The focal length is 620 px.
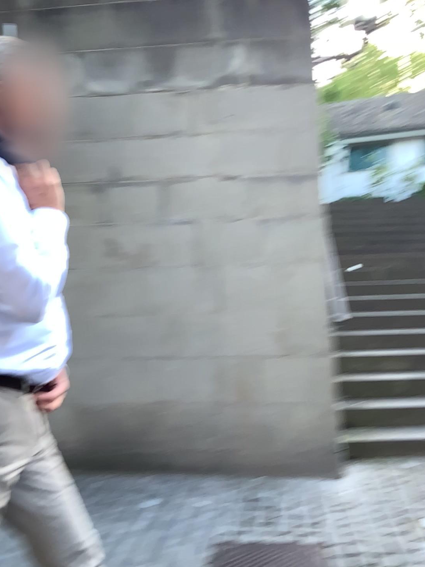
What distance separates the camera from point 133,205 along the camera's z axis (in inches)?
160

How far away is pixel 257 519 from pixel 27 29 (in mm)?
3406

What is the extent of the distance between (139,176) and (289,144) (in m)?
0.99

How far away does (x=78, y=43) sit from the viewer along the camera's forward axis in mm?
4135

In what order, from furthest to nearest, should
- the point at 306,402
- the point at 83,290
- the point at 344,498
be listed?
the point at 83,290 → the point at 306,402 → the point at 344,498

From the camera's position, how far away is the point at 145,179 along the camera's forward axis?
4062mm

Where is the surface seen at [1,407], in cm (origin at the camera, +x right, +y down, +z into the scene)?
(-46, 27, 139)

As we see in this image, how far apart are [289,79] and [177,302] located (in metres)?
1.59

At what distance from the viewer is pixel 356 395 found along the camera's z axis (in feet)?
15.7

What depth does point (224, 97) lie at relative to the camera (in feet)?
13.1

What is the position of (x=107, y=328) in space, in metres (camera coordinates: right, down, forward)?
(-0.68, 0.29, 4.08)

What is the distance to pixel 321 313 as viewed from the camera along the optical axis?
153 inches

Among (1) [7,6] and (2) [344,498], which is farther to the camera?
(1) [7,6]

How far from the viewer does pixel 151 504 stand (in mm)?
3409

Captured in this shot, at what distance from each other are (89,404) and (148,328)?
25.0 inches

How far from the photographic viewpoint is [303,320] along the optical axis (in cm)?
389

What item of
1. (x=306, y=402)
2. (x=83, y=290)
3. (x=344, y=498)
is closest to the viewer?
(x=344, y=498)

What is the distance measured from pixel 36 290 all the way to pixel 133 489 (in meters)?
2.57

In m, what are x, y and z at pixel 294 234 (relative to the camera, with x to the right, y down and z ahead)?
(0.52, -0.31, 3.91)

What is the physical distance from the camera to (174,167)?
403cm

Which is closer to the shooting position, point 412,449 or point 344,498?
point 344,498

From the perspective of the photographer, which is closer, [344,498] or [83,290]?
[344,498]

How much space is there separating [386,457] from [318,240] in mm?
1522
